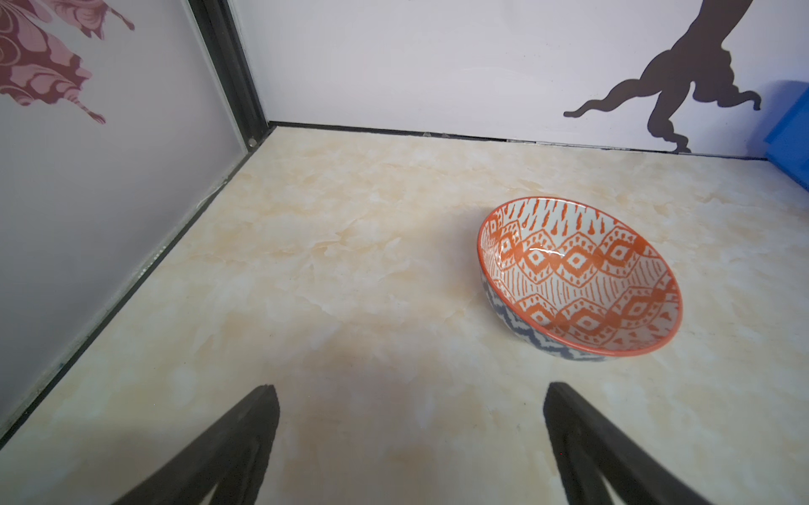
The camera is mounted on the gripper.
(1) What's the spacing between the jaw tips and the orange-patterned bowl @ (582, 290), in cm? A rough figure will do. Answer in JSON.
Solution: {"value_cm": 18}
